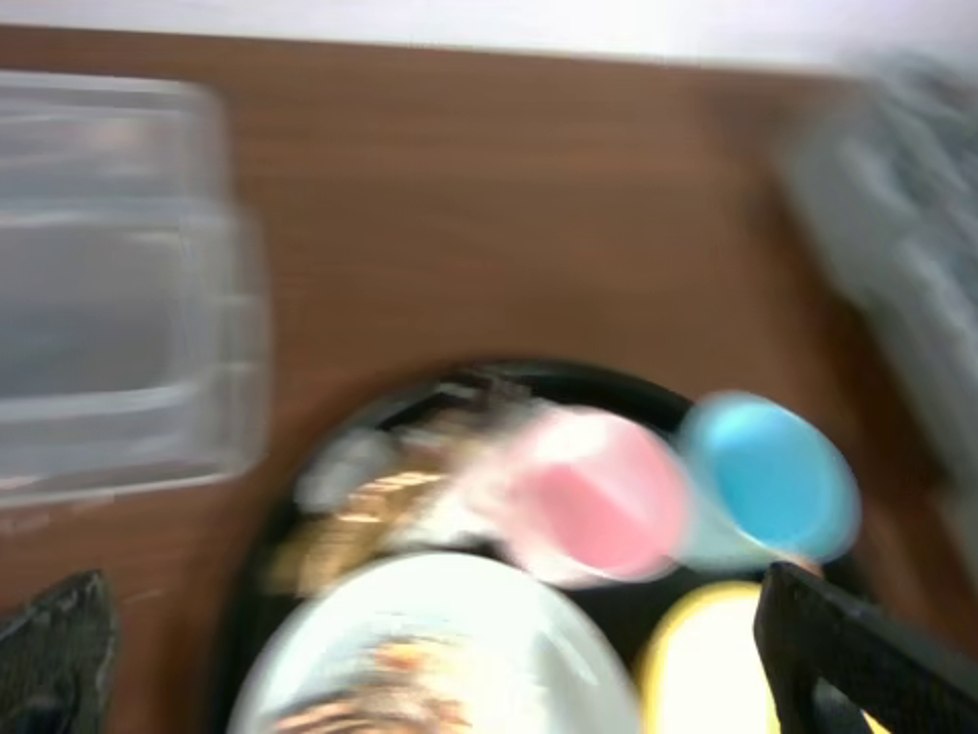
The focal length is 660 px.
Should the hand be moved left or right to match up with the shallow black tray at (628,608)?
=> Right
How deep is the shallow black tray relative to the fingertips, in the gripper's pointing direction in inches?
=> 7.6 inches
